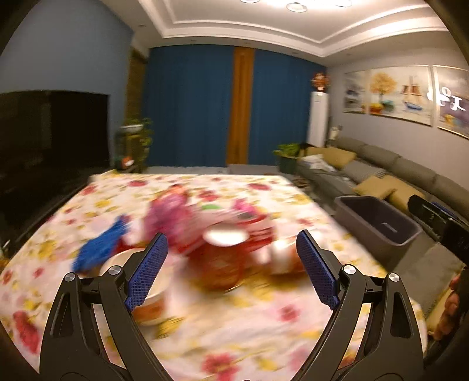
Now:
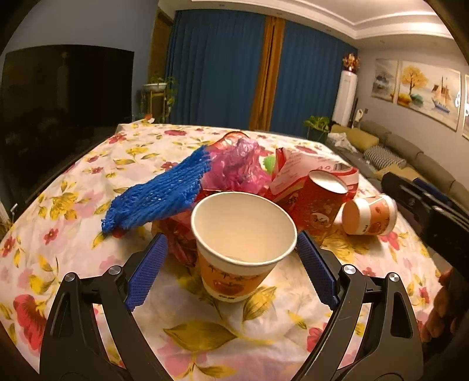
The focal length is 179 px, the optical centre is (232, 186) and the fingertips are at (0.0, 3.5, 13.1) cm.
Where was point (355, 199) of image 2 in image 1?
[275, 241]
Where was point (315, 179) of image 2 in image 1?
[211, 234]
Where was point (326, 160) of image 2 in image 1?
[225, 214]
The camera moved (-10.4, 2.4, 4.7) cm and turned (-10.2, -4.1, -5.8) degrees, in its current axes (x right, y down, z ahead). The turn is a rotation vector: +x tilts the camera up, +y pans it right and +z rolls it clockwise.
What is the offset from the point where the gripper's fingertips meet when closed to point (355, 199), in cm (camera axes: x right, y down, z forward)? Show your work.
In image 1: (275, 241)
Lens distortion: too large to triangulate
Estimated depth ≈ 21.5 cm
Right of the camera ≈ 17.8 cm
Down from the camera ≈ 1.9 cm
From the fingertips = (right, down, depth) - fingertips = (17.8, 1.9, 21.5) - (0.0, 3.5, 13.1) = (17.8, -1.6, 8.4) cm
Would the fingertips close on that exact spot? no
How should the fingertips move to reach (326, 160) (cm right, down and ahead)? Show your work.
In image 1: (225, 214)
Lens distortion: too large to triangulate
Estimated depth ≈ 19.2 cm
Right of the camera ≈ 11.2 cm
Down from the camera ≈ -3.1 cm
From the fingertips = (right, down, depth) - fingertips = (11.2, -3.1, 19.2) - (0.0, 3.5, 13.1) = (11.2, -6.6, 6.1) cm
Would the fingertips close on that exact spot? no
